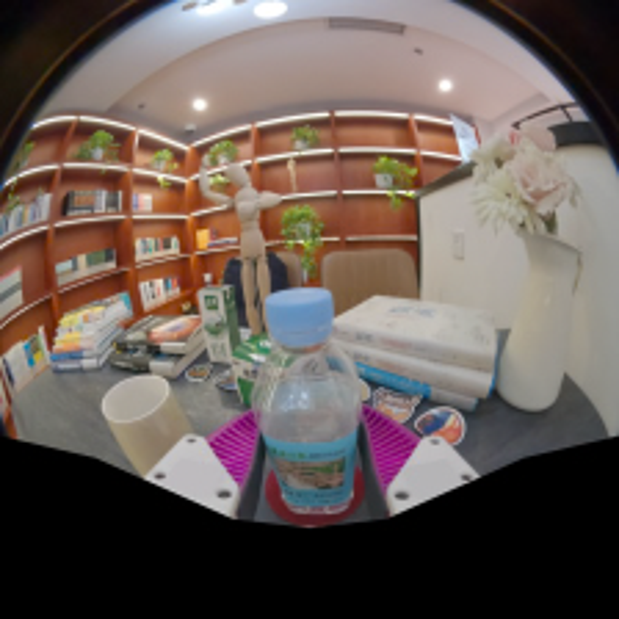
Measured from the camera, the cream cup at pixel (145,421) is 0.5 feet away.
The picture puts pixel (332,103) at a depth of 5.6 feet.
The estimated depth of pixel (313,125) from the camera is 6.5 feet.
Measured from the camera, pixel (283,192) is 7.3 feet away.
From the look of it, pixel (175,189) is 7.2 feet from the camera.
In camera coordinates, pixel (379,208) has a depth of 7.1 feet.
The camera is separated from pixel (169,205) by 7.1 feet.
